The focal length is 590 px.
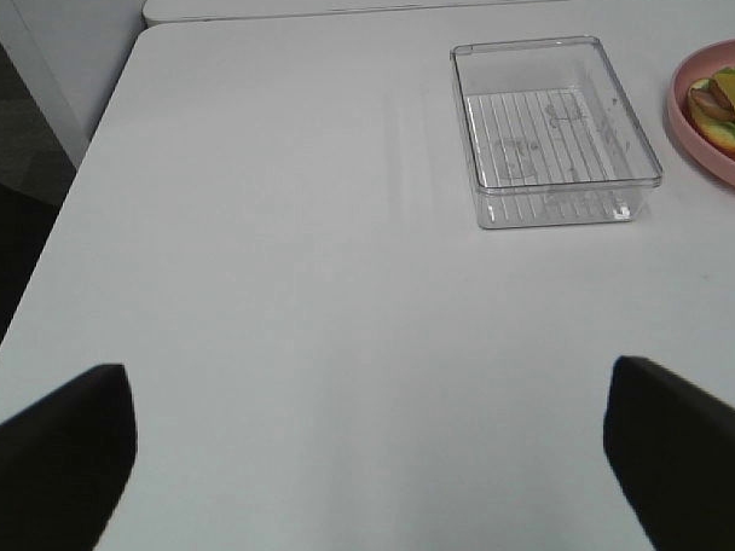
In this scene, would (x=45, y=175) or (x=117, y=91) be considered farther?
(x=45, y=175)

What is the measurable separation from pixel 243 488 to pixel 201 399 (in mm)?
67

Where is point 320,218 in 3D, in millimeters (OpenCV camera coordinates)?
(-38, -47, 484)

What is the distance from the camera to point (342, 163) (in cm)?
52.3

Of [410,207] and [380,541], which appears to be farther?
[410,207]

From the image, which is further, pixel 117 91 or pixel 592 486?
pixel 117 91

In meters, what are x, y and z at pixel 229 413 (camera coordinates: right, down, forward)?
(-0.088, 0.088, 0.386)

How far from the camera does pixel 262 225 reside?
0.483 m

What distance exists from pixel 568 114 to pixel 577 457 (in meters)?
0.323

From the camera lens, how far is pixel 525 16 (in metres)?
0.650

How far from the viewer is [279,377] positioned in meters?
0.399

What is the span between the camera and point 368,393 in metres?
0.389

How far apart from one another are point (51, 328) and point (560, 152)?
427 mm

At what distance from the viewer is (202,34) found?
665 mm

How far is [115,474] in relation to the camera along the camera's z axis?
0.374ft

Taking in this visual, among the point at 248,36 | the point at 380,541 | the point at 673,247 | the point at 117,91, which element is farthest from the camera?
the point at 248,36

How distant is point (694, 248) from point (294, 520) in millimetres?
340

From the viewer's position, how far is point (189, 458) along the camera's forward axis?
37.0 cm

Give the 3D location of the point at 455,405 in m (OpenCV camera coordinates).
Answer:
(0.055, 0.081, 0.380)

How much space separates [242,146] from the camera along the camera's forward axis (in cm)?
54.4

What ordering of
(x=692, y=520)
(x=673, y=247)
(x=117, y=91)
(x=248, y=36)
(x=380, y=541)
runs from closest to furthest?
(x=692, y=520), (x=380, y=541), (x=673, y=247), (x=117, y=91), (x=248, y=36)

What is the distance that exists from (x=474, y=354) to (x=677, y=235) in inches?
7.53

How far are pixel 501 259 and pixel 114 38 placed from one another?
1.592ft
